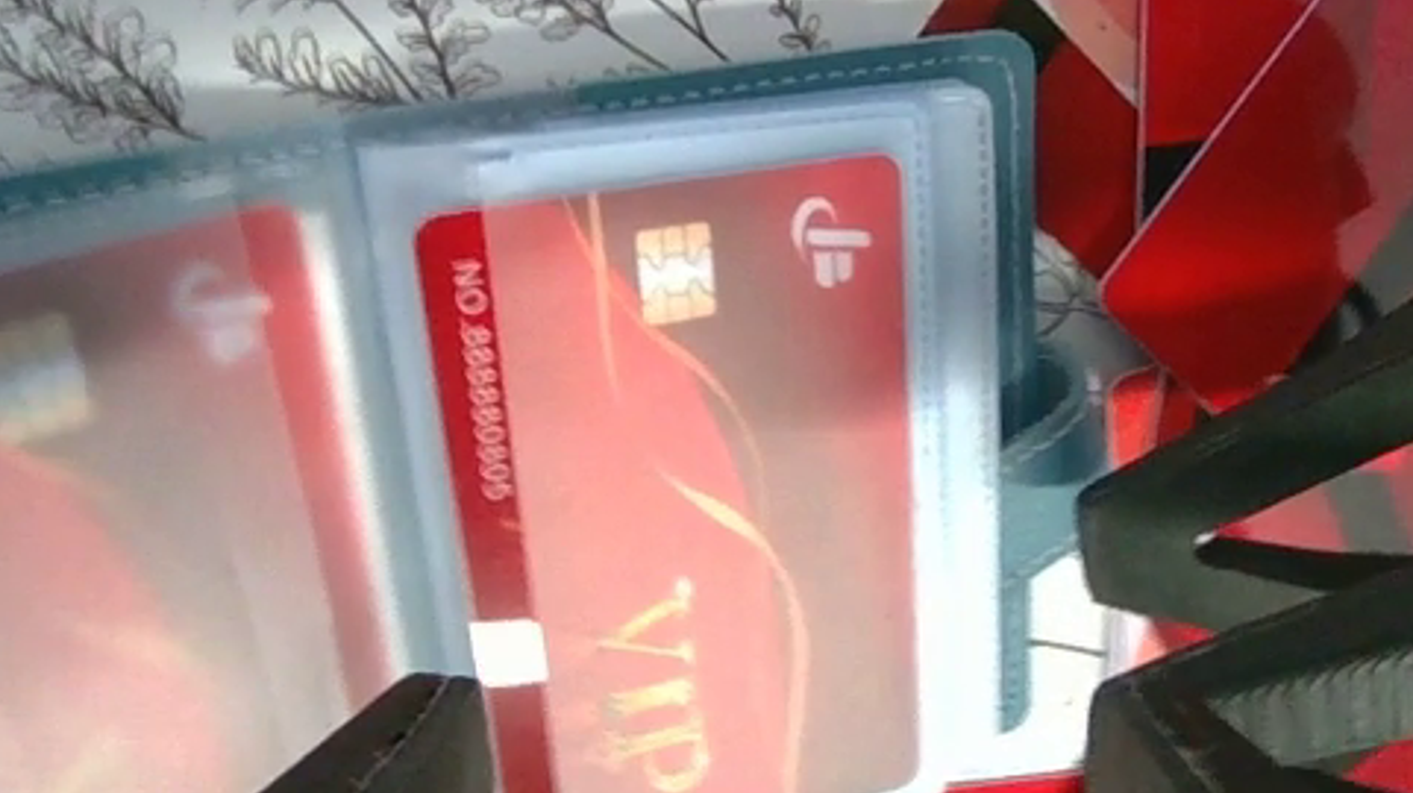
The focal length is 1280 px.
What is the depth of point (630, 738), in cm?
15.3
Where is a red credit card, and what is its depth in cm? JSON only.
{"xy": [668, 318], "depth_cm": 13.9}
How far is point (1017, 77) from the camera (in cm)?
15.9
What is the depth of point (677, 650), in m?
0.15
